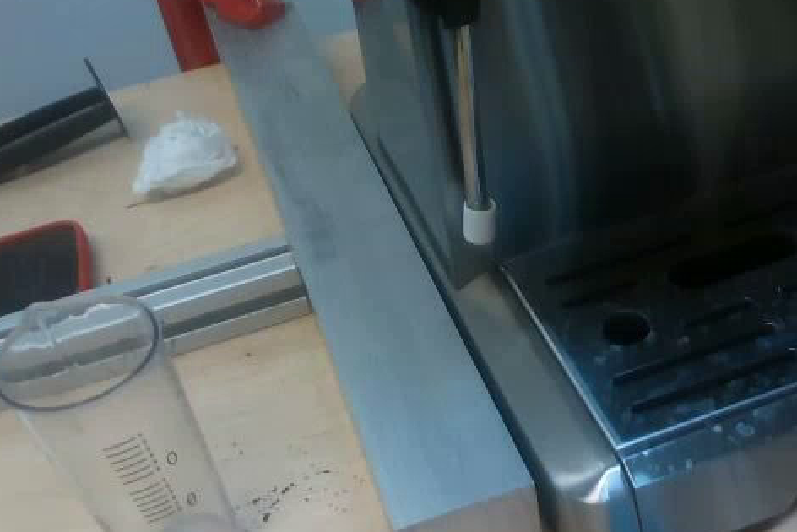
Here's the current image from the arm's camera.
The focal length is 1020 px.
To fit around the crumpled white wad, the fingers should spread 0.053 meters.
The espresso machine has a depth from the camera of 0.446 meters.
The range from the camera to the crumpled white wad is 0.567 meters.
